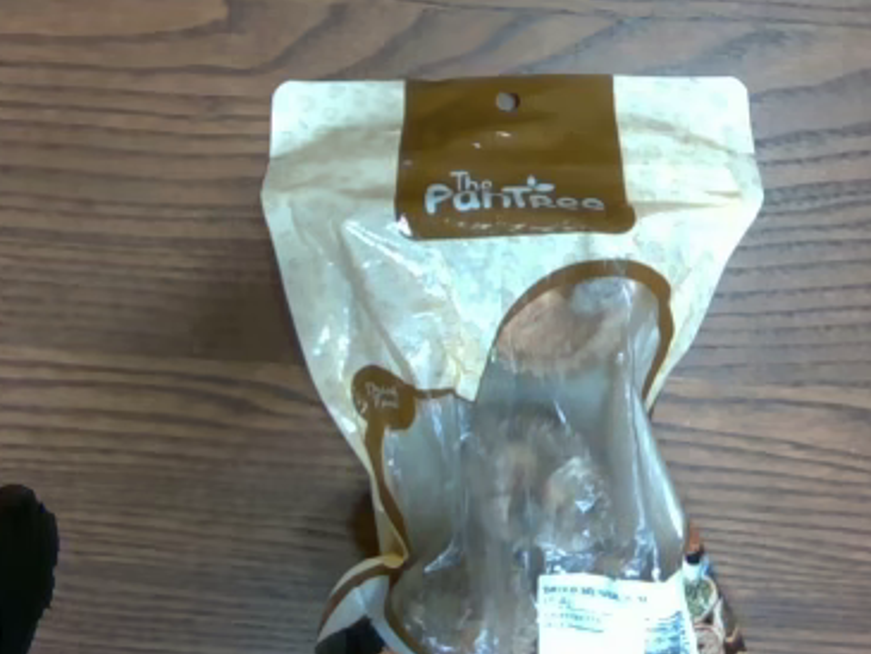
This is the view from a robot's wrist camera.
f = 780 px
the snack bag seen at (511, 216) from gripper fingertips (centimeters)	14
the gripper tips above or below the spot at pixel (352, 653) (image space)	above
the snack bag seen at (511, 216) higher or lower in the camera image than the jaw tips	higher
